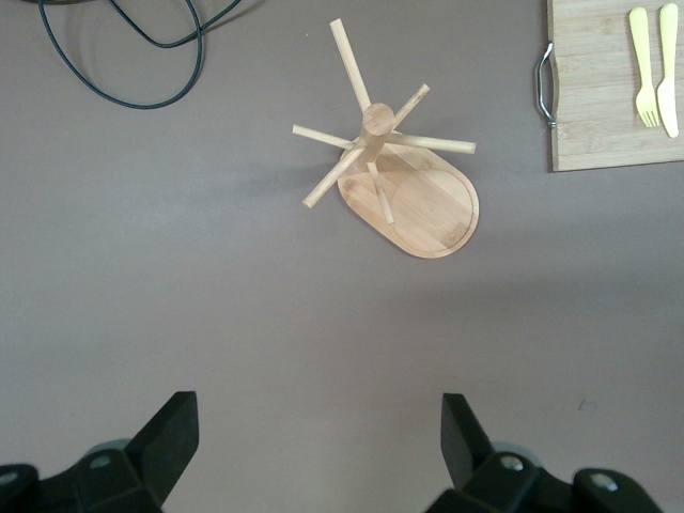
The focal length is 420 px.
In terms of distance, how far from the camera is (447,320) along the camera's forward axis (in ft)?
2.048

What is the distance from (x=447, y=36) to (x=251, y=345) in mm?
532

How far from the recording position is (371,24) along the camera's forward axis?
578 millimetres

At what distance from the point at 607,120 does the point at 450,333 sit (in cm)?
37.4

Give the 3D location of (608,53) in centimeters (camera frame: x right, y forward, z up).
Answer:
(36.0, 56.2, 28.4)

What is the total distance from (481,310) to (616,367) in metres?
0.229

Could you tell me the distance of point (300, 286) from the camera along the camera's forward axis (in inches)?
24.43

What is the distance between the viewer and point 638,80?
1.854 ft

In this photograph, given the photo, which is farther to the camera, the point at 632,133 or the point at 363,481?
the point at 363,481

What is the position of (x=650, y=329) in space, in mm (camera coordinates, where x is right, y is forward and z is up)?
(462, 623, -104)

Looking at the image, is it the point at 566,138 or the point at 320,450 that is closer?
the point at 566,138

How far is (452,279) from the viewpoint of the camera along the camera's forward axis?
617mm

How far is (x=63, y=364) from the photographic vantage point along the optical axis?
2.092 feet

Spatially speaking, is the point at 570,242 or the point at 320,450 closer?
the point at 570,242

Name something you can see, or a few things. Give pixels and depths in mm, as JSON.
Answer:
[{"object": "rectangular wooden cutting board", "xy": [600, 119], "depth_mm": 572}, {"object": "bamboo rack", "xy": [399, 176], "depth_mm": 590}]

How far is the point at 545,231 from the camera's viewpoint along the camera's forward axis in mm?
608

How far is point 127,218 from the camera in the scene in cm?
61.2

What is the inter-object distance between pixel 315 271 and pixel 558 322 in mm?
374
